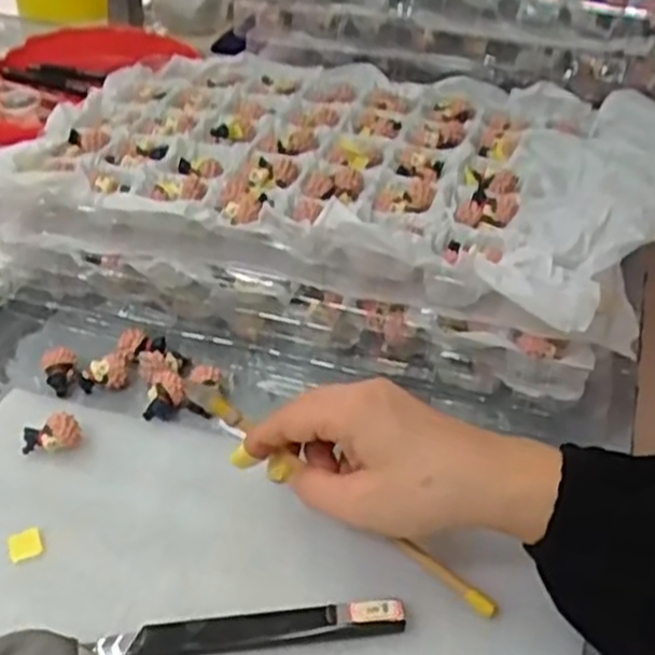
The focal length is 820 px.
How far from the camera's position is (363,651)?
36.4 cm

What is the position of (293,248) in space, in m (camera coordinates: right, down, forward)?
(-0.020, -0.046, 0.481)

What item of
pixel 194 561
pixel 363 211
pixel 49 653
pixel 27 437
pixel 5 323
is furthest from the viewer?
pixel 5 323

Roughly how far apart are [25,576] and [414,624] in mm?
187

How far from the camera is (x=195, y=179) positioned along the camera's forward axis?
1.750 ft

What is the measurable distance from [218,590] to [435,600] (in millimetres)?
102

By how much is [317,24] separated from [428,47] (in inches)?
4.55

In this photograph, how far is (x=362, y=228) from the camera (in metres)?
0.447

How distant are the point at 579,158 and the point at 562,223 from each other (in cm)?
9.6

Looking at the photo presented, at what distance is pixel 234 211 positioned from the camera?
1.641 ft

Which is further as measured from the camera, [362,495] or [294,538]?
[294,538]

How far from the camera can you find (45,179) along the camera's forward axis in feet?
1.746

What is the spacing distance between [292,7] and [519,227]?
1.409 feet

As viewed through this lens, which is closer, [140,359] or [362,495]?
[362,495]

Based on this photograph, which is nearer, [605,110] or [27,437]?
[27,437]

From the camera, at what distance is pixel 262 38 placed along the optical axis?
0.823 meters

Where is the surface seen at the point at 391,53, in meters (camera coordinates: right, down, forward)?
(0.061, -0.261, 0.785)

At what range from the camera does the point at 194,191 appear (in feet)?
1.716

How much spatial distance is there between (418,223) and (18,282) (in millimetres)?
269

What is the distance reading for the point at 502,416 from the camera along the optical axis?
0.489 m

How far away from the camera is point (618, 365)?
457mm

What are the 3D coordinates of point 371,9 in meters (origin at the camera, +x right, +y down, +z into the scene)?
(0.041, -0.300, 0.776)

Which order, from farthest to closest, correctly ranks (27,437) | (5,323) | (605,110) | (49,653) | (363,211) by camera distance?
(605,110) → (5,323) → (363,211) → (27,437) → (49,653)
